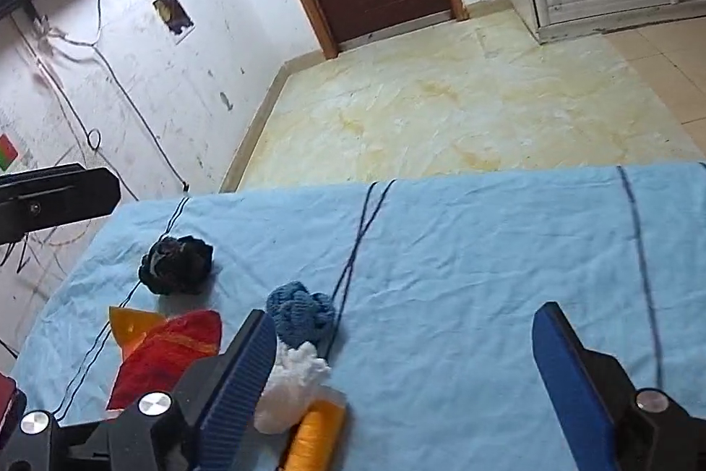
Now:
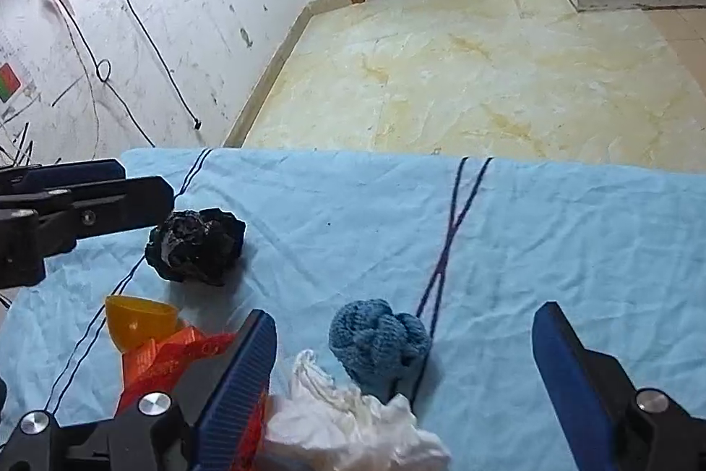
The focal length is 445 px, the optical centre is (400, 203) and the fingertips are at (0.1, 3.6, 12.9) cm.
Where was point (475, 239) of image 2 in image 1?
[376, 240]
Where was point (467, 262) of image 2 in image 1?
[370, 256]
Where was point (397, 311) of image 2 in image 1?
[314, 291]
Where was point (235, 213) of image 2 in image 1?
[205, 240]
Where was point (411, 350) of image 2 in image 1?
[322, 317]
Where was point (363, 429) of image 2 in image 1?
[283, 368]
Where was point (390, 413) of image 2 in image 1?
[300, 355]
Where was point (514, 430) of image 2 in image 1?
[399, 370]
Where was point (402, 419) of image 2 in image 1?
[307, 358]
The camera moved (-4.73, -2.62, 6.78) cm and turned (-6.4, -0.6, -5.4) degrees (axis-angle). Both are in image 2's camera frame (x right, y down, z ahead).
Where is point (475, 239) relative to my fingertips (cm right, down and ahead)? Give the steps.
Same point in image 1: (376, 240)
Lens distortion: small
Corrected for the turn = (376, 240) rotated by (6.4, 0.6, 5.4) degrees = (380, 188)
Parallax in x = 380 - 475 = -95 px
Pixels from centre = 380 - 400 = -20 px
Depth = (focal length · move right - pixels from centre · move ahead) / parallax = (445 · (-4.73) - (-20) · 6.78) / (-95) = (-2104.85 - (-135.6)) / (-95) = -1969.25 / (-95) = 20.7 cm
Right of the camera = (x - centre x) · depth / focal length = (475 - 400) · 20.7 / 445 = 3.5 cm
Down from the camera = (y - centre y) · depth / focal length = (239 - 203) · 20.7 / 445 = 1.7 cm
Offset = (right, down, depth) - fingertips = (3.5, 1.7, 20.7) - (0.1, 3.6, 12.9) = (3.4, -1.9, 7.8) cm
Between the fingers? no
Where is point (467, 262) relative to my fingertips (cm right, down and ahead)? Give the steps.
Same point in image 1: (370, 256)
Lens distortion: small
Corrected for the turn = (370, 256) rotated by (6.4, 0.6, 5.4) degrees = (372, 203)
Parallax in x = 372 - 467 = -95 px
Pixels from centre = 372 - 400 = -28 px
Depth = (focal length · move right - pixels from centre · move ahead) / parallax = (445 · (-4.73) - (-28) · 6.78) / (-95) = (-2104.85 - (-189.84)) / (-95) = -1915.01 / (-95) = 20.2 cm
Right of the camera = (x - centre x) · depth / focal length = (467 - 400) · 20.2 / 445 = 3.0 cm
Down from the camera = (y - centre y) · depth / focal length = (262 - 203) · 20.2 / 445 = 2.7 cm
Offset = (right, down, depth) - fingertips = (3.0, 2.7, 20.2) - (0.1, 3.6, 12.9) = (2.9, -0.9, 7.3) cm
Between the fingers? no
